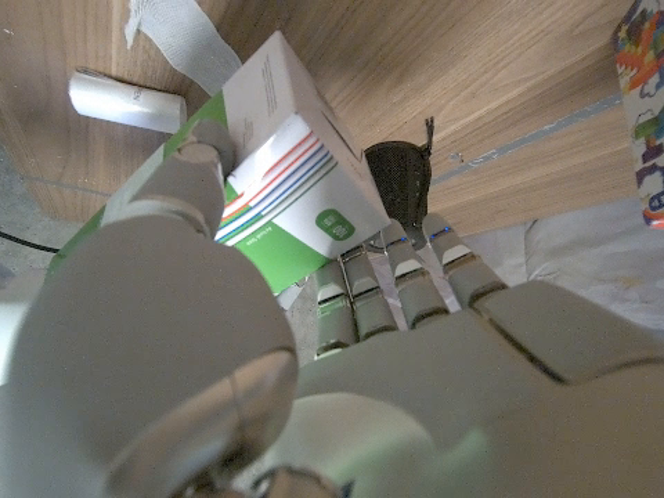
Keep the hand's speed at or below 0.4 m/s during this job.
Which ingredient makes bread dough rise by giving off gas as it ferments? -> Yeast
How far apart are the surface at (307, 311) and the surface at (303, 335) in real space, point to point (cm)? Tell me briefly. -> Around 6.5 cm.
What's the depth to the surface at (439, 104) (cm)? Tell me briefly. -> That's 28.0 cm.
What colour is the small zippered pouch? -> The zippered pouch is black or very dark.
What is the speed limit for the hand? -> 0.4 m/s
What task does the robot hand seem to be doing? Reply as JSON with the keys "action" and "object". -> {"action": "grasping", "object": "carton"}
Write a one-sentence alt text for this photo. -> A robotic hand grips a printed carton near a wooden surface with a small dark zippered pouch and a white roll nearby.
